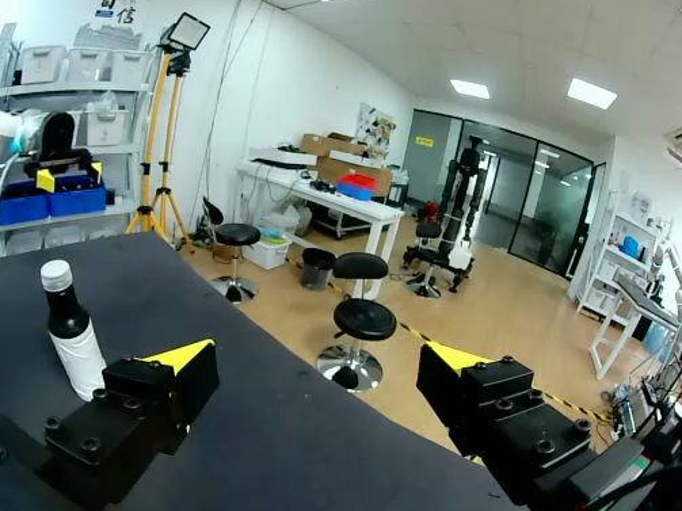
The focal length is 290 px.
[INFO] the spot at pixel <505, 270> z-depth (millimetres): 3909
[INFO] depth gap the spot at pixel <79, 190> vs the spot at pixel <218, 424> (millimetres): 876
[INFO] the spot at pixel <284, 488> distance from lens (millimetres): 245
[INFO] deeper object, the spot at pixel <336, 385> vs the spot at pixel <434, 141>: spot at pixel <434, 141>
